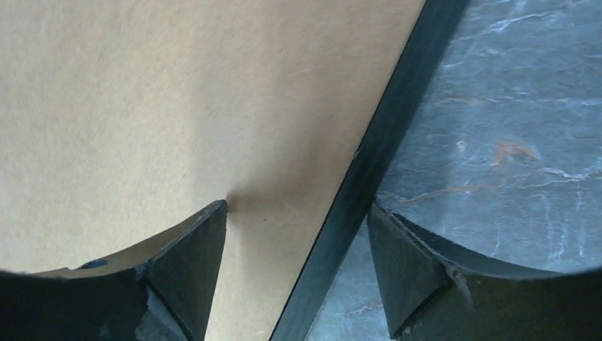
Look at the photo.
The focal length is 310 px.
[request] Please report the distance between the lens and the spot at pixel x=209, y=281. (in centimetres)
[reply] That's 12 centimetres.
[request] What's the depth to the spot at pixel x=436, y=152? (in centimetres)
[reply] I'd estimate 14 centimetres.
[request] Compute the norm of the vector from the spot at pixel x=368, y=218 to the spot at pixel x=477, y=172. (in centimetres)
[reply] My estimate is 5 centimetres.
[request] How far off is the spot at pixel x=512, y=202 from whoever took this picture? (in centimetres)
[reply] Depth: 14 centimetres.
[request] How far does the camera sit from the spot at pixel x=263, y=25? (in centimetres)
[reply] Around 14 centimetres.
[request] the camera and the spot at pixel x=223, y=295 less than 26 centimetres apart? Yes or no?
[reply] yes
